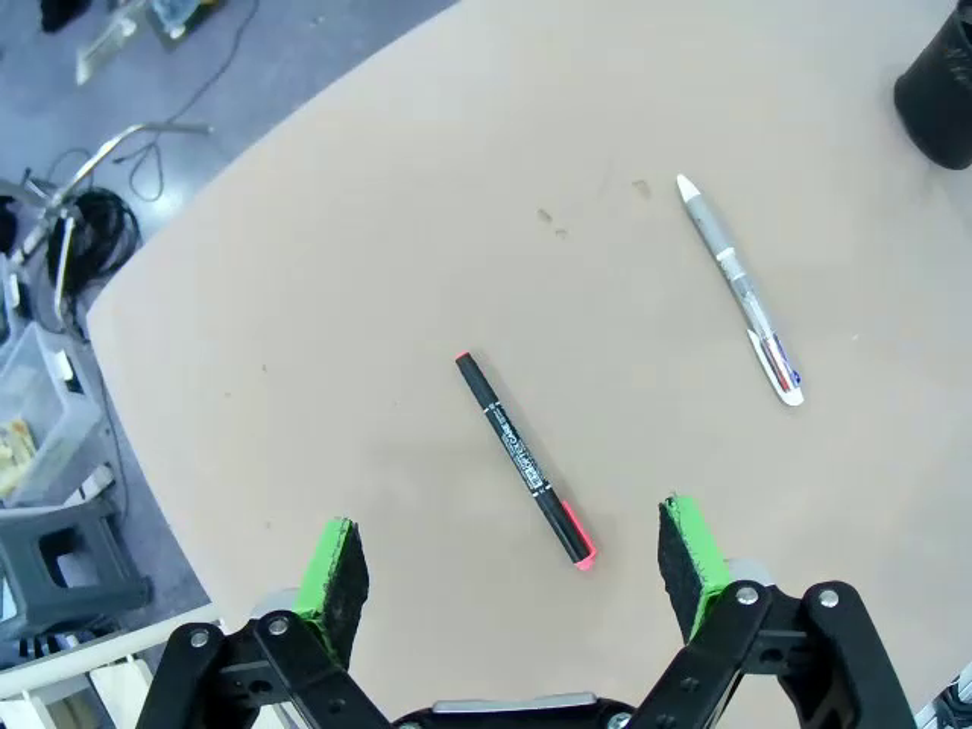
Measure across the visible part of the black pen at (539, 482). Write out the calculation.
Actual size ≈ 13.1 cm
Endpoints: (462, 356), (590, 566)
Size in pixels = √((590 − 462)² + (566 − 356)²) = 246 px
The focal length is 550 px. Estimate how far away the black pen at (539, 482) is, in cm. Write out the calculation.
Depth = focal length × actual size ÷ size in pixels = 550 × 13.1 ÷ 246 = 29.3 cm
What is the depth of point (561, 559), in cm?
28.5
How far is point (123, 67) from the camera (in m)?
1.50
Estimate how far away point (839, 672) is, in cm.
7.0
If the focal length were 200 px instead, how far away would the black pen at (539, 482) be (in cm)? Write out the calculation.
Depth = focal length × actual size ÷ size in pixels = 200 × 13.1 ÷ 246 = 10.7 cm
